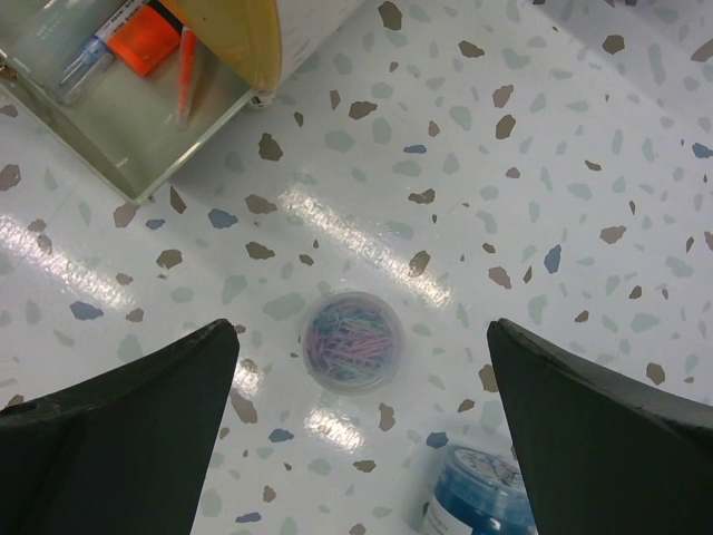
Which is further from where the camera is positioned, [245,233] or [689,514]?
[245,233]

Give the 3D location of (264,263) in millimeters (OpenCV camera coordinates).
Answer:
(-67, -7, 292)

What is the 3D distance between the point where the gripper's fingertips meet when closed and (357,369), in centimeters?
12.6

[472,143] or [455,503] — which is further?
[472,143]

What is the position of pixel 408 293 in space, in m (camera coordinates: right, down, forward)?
(0.030, 0.013, 0.307)

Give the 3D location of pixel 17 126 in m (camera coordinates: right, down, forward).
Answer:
(-0.216, -0.092, 0.269)

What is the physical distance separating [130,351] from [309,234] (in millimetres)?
137

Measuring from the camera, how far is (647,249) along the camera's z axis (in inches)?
13.17

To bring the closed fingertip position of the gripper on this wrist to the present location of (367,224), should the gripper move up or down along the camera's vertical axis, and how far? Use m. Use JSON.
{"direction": "up", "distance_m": 0.052}

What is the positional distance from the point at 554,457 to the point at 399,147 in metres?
0.24

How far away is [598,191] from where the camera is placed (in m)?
0.33

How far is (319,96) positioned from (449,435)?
25.3 centimetres

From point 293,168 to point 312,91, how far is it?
5.4 cm

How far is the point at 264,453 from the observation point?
11.47 inches

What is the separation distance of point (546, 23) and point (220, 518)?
419 millimetres

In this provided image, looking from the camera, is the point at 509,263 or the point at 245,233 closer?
the point at 245,233

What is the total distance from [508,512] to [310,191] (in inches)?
9.15

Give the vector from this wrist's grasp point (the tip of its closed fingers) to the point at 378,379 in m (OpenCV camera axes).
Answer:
(0.010, 0.054, 0.150)

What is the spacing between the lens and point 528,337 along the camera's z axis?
123 mm

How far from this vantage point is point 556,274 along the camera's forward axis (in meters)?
0.32

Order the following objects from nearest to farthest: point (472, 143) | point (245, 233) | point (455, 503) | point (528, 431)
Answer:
1. point (528, 431)
2. point (455, 503)
3. point (245, 233)
4. point (472, 143)

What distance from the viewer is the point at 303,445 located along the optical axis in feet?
0.97

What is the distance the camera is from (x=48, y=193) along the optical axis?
271 millimetres

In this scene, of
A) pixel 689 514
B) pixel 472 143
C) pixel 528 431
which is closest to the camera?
pixel 689 514

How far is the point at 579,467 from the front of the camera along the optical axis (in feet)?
0.29

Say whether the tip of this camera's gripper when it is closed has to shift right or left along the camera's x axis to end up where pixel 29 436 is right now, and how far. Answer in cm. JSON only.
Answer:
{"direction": "left", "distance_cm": 4.4}

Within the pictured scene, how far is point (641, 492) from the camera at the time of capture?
0.225 feet
